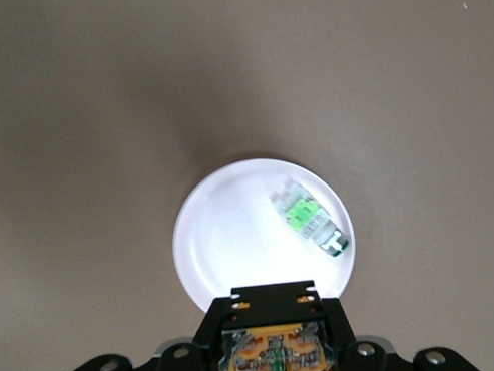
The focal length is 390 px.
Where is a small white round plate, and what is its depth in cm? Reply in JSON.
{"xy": [234, 242], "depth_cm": 41.0}
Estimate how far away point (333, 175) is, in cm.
40.7
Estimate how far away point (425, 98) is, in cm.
39.9
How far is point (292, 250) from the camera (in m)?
0.41
